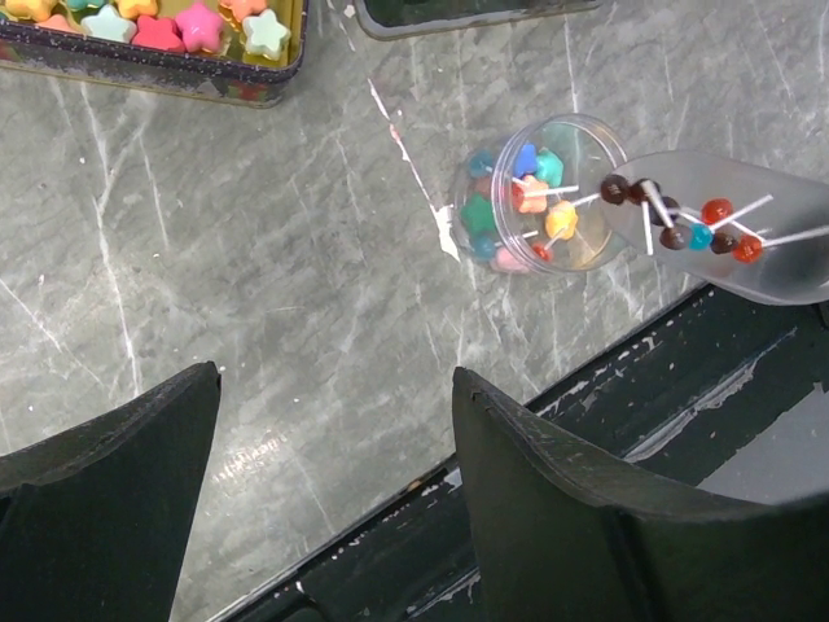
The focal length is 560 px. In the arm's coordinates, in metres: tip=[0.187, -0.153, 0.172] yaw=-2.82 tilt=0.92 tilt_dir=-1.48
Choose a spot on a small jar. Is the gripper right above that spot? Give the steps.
Small jar: at (534, 195)
Spot straight below the gripper: (259, 344)
Offset right in the picture ≈ 0.136 m
Offset up in the picture ≈ 0.080 m
Picture right, in the arm's axes = (cos(yaw), sin(yaw)) = (cos(-2.82), sin(-2.82)) = (-0.949, -0.316)
Picture up, in the arm's axes = (-sin(yaw), cos(yaw)) = (0.316, -0.949)
Move = offset right * picture right + offset up * picture up = 0.136 * (-0.949, -0.316) + 0.080 * (0.316, -0.949) = (-0.104, -0.119) m
Goal = tip + move = (0.187, -0.153) + (-0.104, -0.119) = (0.083, -0.272) m
Length of the move = sqrt((-0.104)^2 + (-0.119)^2) = 0.158 m
Lined up (within 0.02 m)? 0.158 >= 0.02, so no
